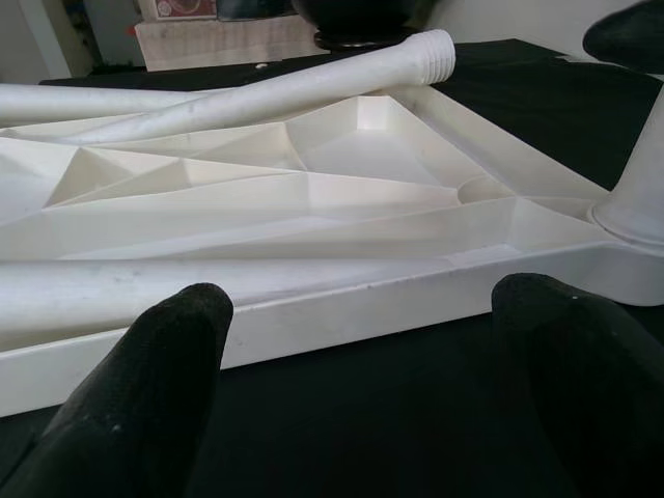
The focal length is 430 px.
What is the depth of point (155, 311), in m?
0.079
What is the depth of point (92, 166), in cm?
30.6
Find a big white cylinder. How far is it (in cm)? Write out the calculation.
Pixel: (422, 61)
Opposite edges: (83, 143), (454, 51)
Size in pixels = sqrt((454 - 83)^2 + (143 - 51)^2) = 382 px
Physical size ≈ 31.2 cm
Depth = focal length * physical size / size in pixels = 430 * 31.2 / 382 = 35.1 cm
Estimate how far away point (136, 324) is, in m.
0.076
